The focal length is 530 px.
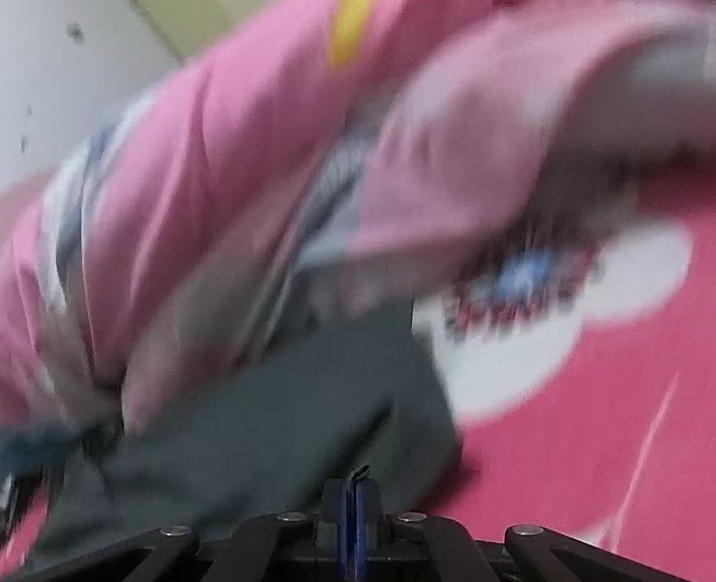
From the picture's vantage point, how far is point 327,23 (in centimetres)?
38.9

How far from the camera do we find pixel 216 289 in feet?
1.54

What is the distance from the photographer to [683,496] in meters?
0.15

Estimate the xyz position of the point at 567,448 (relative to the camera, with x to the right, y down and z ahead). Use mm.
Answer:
(88, 63, 203)

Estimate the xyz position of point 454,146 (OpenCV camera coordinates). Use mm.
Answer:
(65, -99, 348)

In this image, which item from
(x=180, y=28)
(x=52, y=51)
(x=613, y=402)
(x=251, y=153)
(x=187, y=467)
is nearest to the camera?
(x=613, y=402)

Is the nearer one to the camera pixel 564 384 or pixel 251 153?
pixel 564 384

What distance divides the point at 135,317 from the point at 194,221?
121 mm

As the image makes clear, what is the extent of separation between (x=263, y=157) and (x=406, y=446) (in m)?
0.29

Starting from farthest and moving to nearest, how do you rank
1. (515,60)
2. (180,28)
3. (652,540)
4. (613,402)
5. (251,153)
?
(180,28)
(251,153)
(515,60)
(613,402)
(652,540)

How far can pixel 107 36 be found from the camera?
1910 mm

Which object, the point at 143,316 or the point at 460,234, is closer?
the point at 460,234

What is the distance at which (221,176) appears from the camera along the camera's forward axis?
0.43 m

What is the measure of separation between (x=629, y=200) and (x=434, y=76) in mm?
161

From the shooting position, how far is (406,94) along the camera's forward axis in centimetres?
37.9

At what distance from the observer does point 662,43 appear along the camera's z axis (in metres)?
0.24

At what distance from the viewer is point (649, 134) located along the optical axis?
291 mm

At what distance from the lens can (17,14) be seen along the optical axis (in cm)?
157.5

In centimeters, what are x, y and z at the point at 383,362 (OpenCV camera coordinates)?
(1.5, 4.3, 31.9)

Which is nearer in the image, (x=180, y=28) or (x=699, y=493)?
(x=699, y=493)

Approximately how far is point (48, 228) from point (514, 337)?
17.42 inches

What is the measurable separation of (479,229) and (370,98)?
0.14 m

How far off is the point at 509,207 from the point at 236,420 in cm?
24.7
